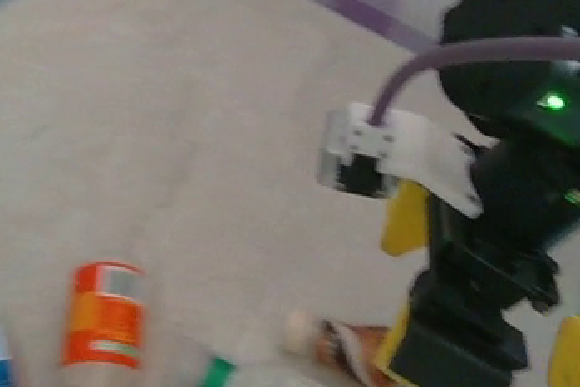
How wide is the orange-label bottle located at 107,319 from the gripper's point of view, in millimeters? 51 mm wide.
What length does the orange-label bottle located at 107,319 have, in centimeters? I'd put the orange-label bottle located at 107,319 at 7.2 cm.
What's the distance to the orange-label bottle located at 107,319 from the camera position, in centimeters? Maybe 46.2 cm.
